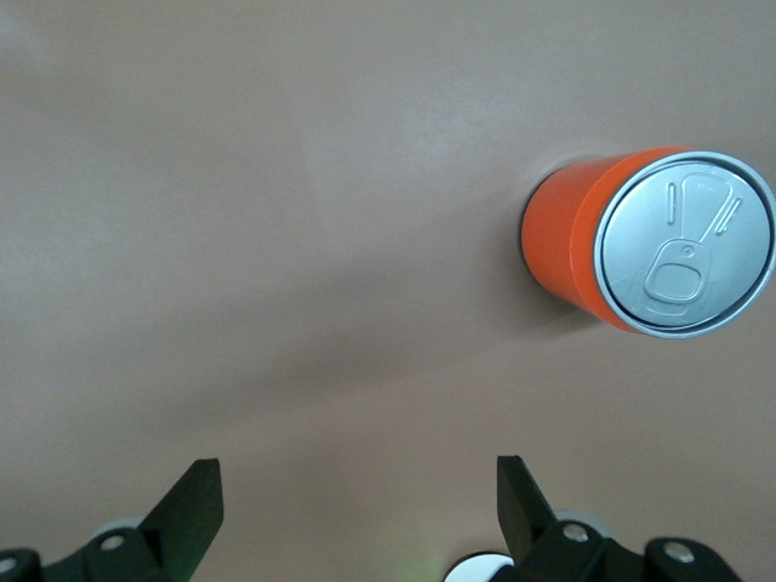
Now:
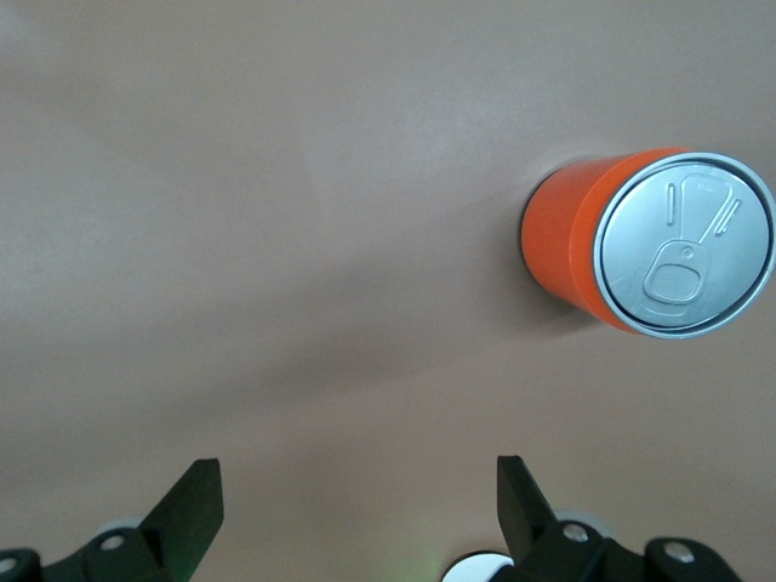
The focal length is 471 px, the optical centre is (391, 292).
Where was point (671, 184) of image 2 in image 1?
[671, 184]
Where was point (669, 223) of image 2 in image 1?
[670, 222]
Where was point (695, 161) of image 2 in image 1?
[695, 160]
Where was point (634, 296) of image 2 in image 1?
[635, 296]
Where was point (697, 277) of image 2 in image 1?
[698, 276]
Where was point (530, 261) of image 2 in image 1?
[530, 261]
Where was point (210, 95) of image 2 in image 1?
[209, 96]
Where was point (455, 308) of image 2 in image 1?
[455, 309]
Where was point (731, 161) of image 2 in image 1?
[732, 160]
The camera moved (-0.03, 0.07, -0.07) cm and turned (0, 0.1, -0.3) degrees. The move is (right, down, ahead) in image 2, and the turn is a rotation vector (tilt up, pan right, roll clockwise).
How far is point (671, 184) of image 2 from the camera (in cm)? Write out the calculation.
Same point in image 1: (671, 184)
Lens distortion: small
With the camera's turn undone = (671, 184) rotated by (0, -0.1, 0.3) degrees = (670, 186)
Disparity in y = 186 - 184 = 2 px, too small to triangulate
Depth by eye ≈ 40.1 cm
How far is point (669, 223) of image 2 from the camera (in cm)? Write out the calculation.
Same point in image 1: (670, 222)
Lens distortion: small
With the camera's turn undone = (670, 222) rotated by (0, -0.1, 0.3) degrees = (669, 224)
Disparity in y = 224 - 223 = 1 px, too small to triangulate
Depth by eye ≈ 40.7 cm
